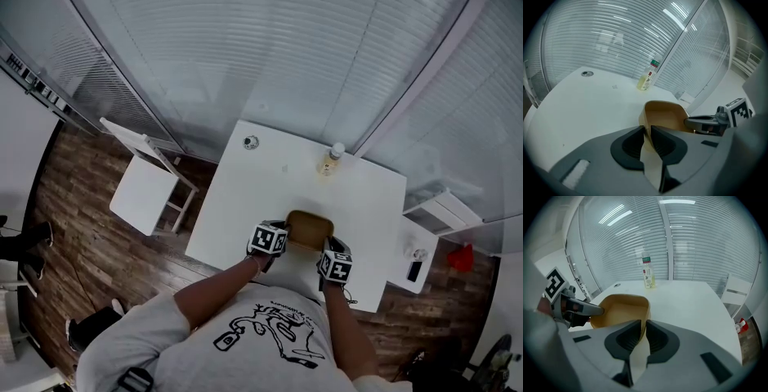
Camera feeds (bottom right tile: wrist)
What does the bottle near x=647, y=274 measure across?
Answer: Roughly 2.0 inches.
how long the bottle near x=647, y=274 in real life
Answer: My estimate is 7.3 inches.
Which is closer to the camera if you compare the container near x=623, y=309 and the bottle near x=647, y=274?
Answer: The container, by the look of it.
